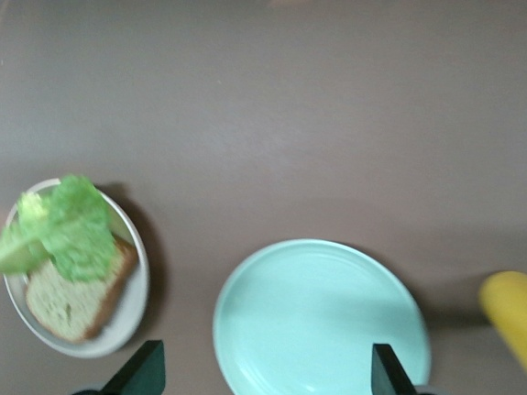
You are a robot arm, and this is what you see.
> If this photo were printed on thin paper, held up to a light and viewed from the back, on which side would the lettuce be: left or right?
right
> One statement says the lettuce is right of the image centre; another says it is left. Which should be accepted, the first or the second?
the second
